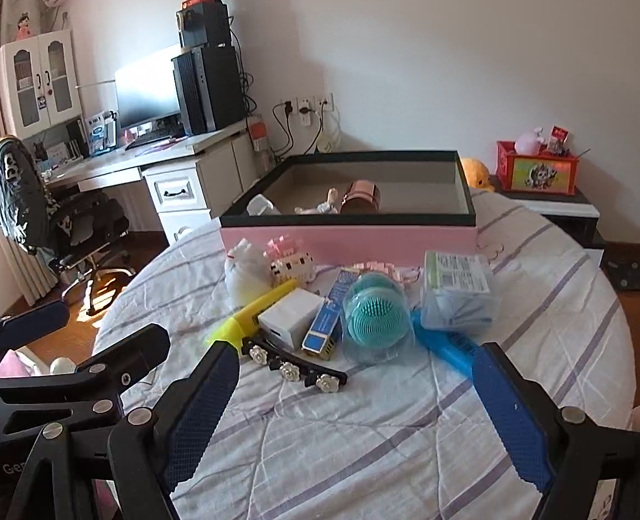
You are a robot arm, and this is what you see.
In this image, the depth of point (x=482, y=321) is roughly 22.2 centimeters.
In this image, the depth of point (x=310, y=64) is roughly 135.5 centimeters.
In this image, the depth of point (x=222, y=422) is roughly 21.2 centimeters.
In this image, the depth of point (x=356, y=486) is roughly 16.2 centimeters.
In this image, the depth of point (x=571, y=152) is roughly 118.0 centimeters.
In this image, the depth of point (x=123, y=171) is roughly 126.9 centimeters.
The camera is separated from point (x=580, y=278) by 26.7 centimeters.
